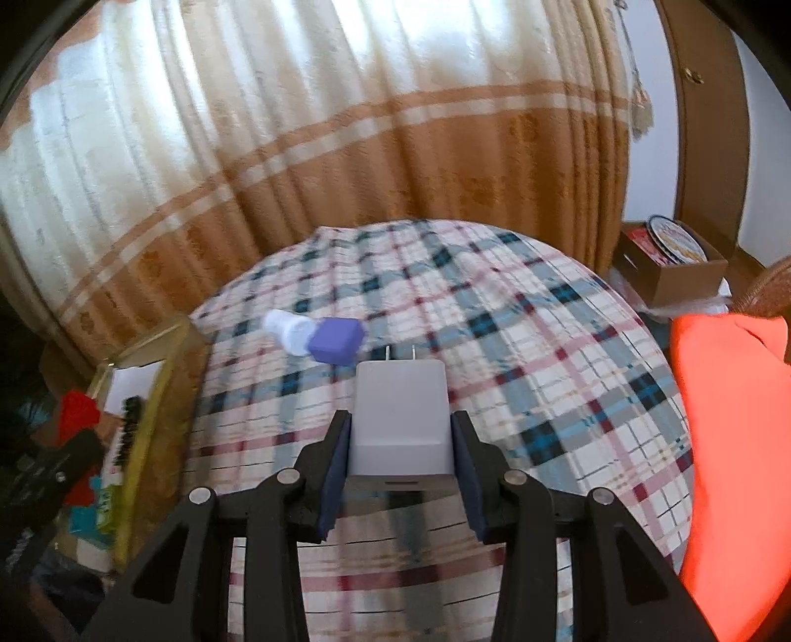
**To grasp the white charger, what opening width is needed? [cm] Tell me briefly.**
Best guess: 3.6 centimetres.

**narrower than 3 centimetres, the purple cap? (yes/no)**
No

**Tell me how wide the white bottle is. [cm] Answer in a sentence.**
It's about 3.1 centimetres across.

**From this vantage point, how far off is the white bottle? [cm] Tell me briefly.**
24.4 centimetres.

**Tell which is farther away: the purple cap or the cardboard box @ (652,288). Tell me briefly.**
The cardboard box, by depth.

